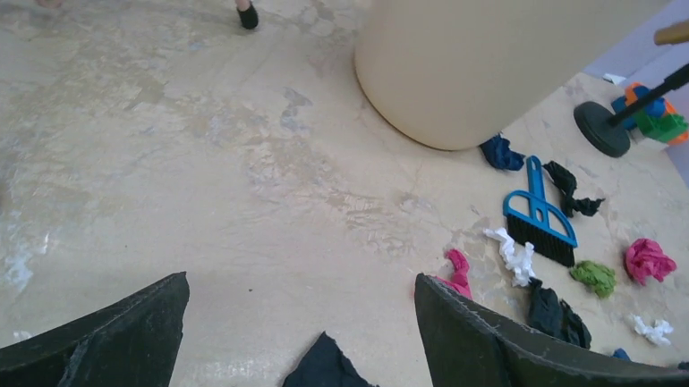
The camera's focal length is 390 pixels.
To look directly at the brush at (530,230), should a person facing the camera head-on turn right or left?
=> Left
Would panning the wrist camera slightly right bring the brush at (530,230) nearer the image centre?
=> Yes
